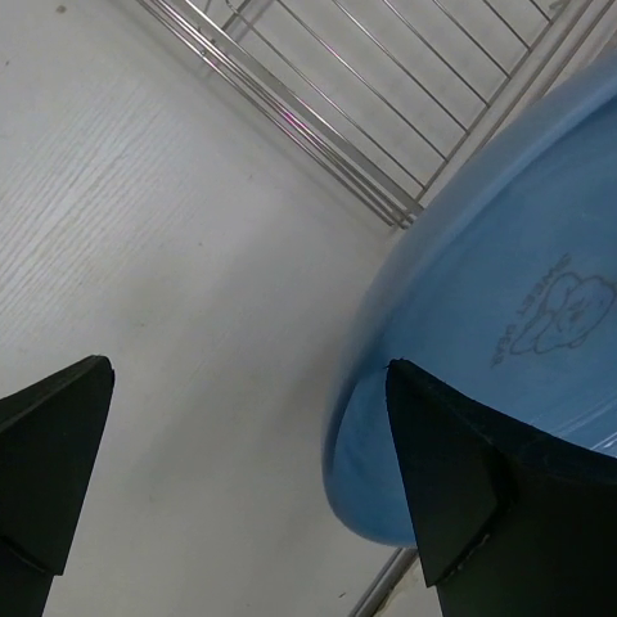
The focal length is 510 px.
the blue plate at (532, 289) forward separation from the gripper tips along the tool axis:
27 millimetres
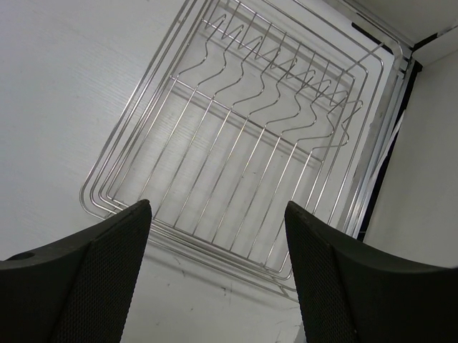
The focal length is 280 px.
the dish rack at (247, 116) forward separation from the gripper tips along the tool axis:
282 millimetres
